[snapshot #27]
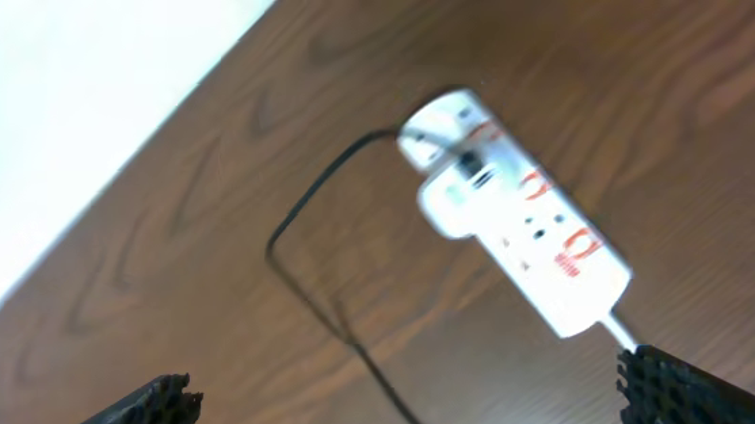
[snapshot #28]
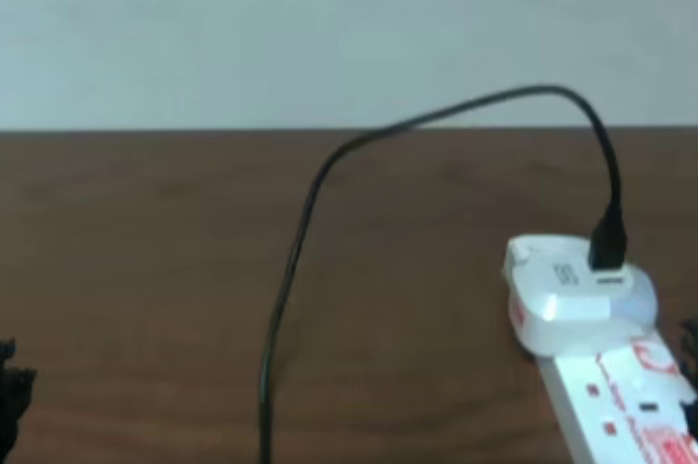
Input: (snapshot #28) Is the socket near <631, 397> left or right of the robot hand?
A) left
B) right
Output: B
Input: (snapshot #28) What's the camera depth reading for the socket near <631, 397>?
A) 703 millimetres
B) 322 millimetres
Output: B
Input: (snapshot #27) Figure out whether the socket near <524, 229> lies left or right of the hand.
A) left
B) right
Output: B
